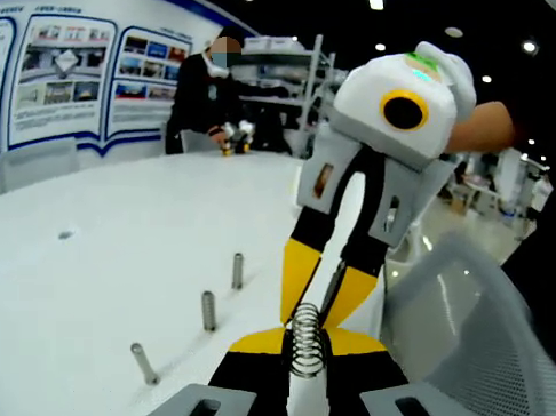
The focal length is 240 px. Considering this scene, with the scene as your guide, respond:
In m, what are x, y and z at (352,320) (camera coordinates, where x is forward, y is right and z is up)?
(0.309, 0.105, -0.162)

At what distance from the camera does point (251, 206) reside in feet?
2.265

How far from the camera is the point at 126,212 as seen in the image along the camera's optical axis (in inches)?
20.71

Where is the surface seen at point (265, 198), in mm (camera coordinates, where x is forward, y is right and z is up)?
(781, -39, 31)

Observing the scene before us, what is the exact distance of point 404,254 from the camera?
1.089 metres

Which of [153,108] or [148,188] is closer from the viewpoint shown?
[148,188]

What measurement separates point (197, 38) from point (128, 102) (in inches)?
45.52

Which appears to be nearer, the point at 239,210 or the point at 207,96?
the point at 239,210

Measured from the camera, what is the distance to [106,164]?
1.892m

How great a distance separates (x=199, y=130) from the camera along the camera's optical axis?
143.0cm

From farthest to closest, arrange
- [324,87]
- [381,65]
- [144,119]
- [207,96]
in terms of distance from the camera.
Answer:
[324,87] > [144,119] > [207,96] > [381,65]

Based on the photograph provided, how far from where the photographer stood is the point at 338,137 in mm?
153

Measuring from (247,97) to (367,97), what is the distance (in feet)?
8.307

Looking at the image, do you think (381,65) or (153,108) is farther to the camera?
(153,108)

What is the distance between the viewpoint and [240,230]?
53.6 cm

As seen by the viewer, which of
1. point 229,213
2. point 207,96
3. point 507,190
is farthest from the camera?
point 507,190

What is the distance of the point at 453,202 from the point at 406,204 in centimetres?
500.5

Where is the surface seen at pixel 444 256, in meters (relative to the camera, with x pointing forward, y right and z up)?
(0.294, 0.246, -0.072)

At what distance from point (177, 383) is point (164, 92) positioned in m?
2.737

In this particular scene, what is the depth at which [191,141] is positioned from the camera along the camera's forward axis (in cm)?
145.0

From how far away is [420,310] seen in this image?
28.2 centimetres

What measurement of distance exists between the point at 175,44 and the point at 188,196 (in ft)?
7.832

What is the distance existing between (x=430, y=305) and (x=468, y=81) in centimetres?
29.2
